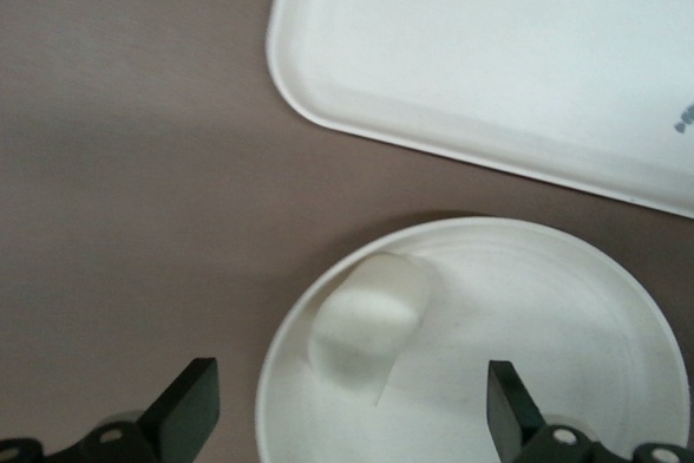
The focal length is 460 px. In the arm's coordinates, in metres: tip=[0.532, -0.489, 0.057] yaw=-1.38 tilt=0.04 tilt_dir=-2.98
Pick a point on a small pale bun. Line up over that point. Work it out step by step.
Small pale bun: pixel (367, 321)
Where the gripper would land: (358, 344)
Gap right in the image ≈ 0.004 m
Gap up in the image ≈ 0.010 m
Image right, in the arm's axes = (cos(yaw), sin(yaw)) = (cos(-1.38), sin(-1.38)) = (0.190, -0.982)
Image up, in the arm's axes = (-sin(yaw), cos(yaw)) = (0.982, 0.190)
Move = gap right × image right + gap up × image up = 0.004 × (0.190, -0.982) + 0.010 × (0.982, 0.190) = (0.011, -0.002) m
New position = tip + move = (0.532, -0.489) + (0.011, -0.002) = (0.543, -0.491) m
Length of the move = √(0.011² + (-0.002)²) = 0.011 m
Already lined up (within 0.02 m)? 0.011 < 0.02, so yes
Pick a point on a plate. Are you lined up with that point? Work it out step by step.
Plate: pixel (519, 338)
Where the gripper would land: (358, 344)
Gap right in the image ≈ 0.078 m
Gap up in the image ≈ -0.008 m
Image right, in the arm's axes = (cos(yaw), sin(yaw)) = (cos(-1.38), sin(-1.38)) = (0.190, -0.982)
Image up, in the arm's axes = (-sin(yaw), cos(yaw)) = (0.982, 0.190)
Move = gap right × image right + gap up × image up = 0.078 × (0.190, -0.982) + (-0.008) × (0.982, 0.190) = (0.007, -0.078) m
New position = tip + move = (0.532, -0.489) + (0.007, -0.078) = (0.539, -0.567) m
Length of the move = √(0.007² + (-0.078)²) = 0.078 m
Lined up (within 0.02 m)? 0.078 ≥ 0.02, so no
